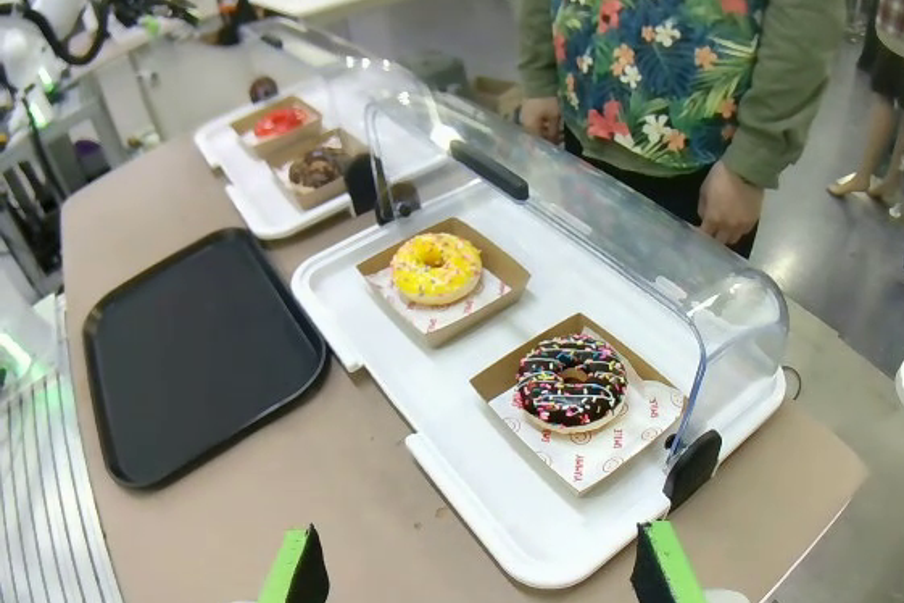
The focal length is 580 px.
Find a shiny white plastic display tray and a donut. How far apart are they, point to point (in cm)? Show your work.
Shiny white plastic display tray: at (550, 536), depth ≈ 42.1 cm
Donut: at (571, 374), depth ≈ 48.1 cm
Gap across the image ≈ 12.0 cm
Depth gap = 48.1 − 42.1 = 6.0 cm
Distance = √(gap across the image² + depth gap²) = √(12.0² + 6.0²) = 13.4 cm
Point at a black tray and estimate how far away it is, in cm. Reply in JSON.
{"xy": [202, 349], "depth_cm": 56.9}
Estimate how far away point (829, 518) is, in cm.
41.1
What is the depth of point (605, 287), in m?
0.581
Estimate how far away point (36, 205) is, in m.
2.095
